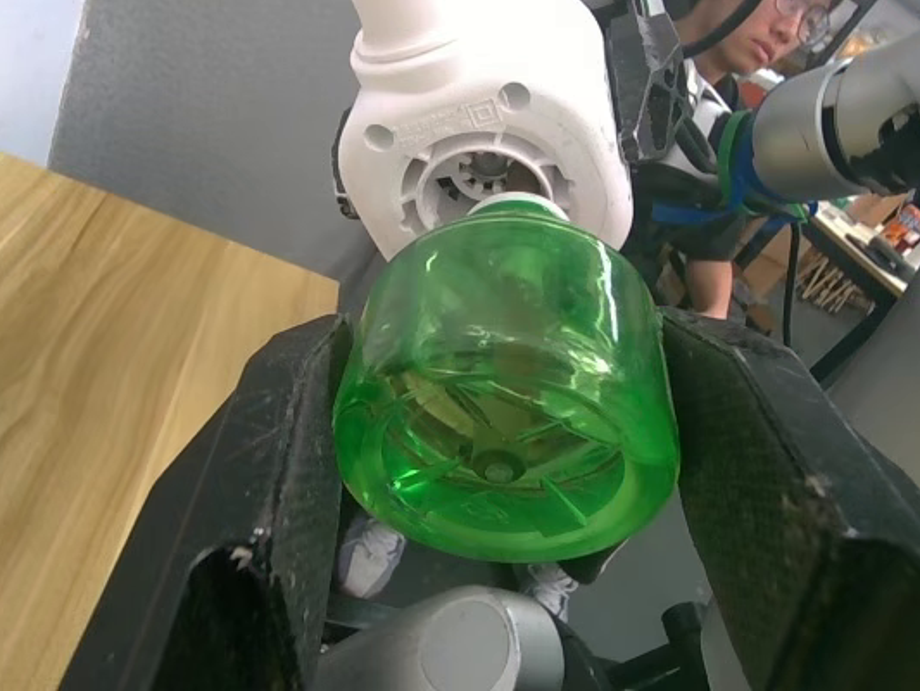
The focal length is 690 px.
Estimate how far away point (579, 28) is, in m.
0.124
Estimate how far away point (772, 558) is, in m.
0.065
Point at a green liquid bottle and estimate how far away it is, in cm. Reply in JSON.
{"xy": [504, 422], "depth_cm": 8.4}
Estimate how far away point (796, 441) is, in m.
0.064
